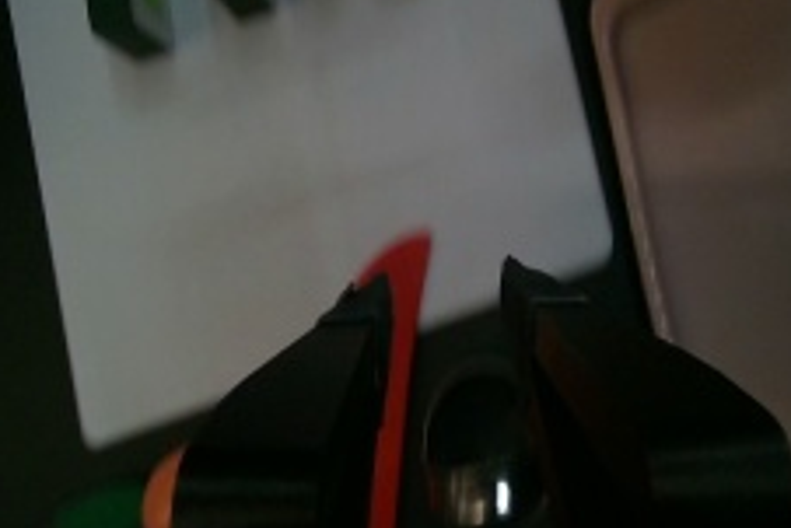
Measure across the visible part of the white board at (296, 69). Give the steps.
Actual span ≈ 27.0 cm
Endpoints: (28, 116), (563, 24)
Span in pixels = √((563 - 28)² + (116 - 24)²) = 543 px
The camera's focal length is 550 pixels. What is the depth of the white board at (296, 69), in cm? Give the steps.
Depth = focal length · actual span / span in pixels = 550 · 27.0 / 543 = 27.3 cm
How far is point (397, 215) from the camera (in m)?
0.259
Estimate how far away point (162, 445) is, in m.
0.269
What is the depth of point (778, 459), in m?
0.071
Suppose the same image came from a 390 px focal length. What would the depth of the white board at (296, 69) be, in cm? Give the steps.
Depth = focal length · actual span / span in pixels = 390 · 27.0 / 543 = 19.4 cm
